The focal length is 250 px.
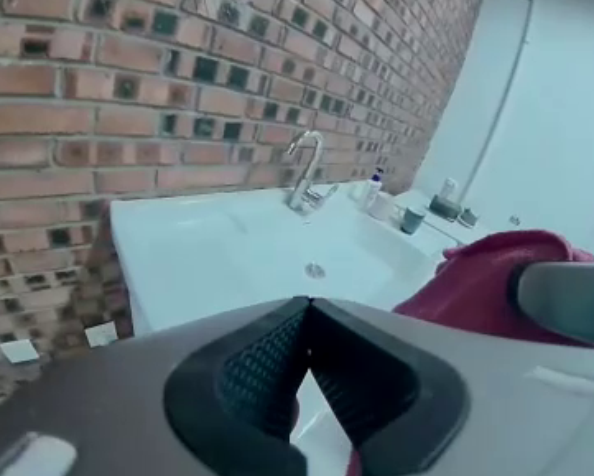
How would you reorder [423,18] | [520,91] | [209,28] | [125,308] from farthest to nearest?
[520,91]
[423,18]
[125,308]
[209,28]

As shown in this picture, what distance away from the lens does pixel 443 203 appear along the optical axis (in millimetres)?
1290

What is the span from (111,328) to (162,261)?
39.2 centimetres

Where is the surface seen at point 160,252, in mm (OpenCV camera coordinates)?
(-254, 35, 440)

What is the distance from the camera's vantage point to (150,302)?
370 millimetres

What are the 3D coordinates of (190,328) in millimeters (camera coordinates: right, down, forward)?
(-38, 34, 88)

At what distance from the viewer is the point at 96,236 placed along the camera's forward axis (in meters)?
0.44

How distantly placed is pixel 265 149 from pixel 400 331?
599 mm

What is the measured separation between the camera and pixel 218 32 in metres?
0.35

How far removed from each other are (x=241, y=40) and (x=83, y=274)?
60.3cm

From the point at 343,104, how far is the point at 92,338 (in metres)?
1.00

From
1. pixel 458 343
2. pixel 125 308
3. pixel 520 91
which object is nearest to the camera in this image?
pixel 458 343

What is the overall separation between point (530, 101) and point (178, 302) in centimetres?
199.3

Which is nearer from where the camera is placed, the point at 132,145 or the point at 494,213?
the point at 132,145

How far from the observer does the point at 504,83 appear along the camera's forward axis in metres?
1.10

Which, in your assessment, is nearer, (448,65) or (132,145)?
(132,145)

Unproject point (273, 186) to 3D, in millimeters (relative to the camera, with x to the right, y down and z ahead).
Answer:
(-69, -149, 717)

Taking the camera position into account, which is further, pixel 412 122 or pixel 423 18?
pixel 412 122

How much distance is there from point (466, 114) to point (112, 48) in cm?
185.8

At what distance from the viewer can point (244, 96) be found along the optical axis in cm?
47.4

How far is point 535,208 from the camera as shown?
3.865ft

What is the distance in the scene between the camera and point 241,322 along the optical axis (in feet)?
0.30

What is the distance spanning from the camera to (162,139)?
41.9cm
